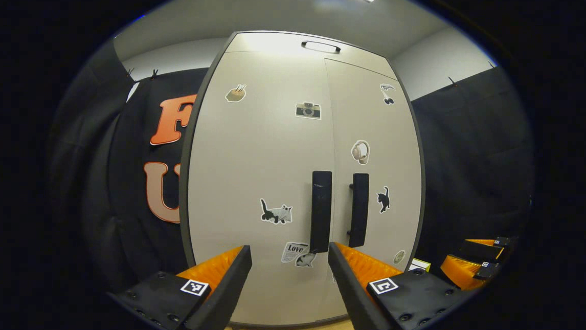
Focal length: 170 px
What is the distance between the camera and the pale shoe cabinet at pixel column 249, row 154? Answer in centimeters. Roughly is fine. 25
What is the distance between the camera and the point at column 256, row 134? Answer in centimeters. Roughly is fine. 26
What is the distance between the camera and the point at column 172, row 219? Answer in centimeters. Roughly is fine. 57
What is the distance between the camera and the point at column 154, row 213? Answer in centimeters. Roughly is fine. 54
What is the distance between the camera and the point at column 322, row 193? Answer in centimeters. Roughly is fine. 23
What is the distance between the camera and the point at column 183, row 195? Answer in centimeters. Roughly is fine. 22
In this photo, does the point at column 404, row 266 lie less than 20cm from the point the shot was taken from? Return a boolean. false
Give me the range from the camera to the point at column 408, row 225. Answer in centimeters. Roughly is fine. 29
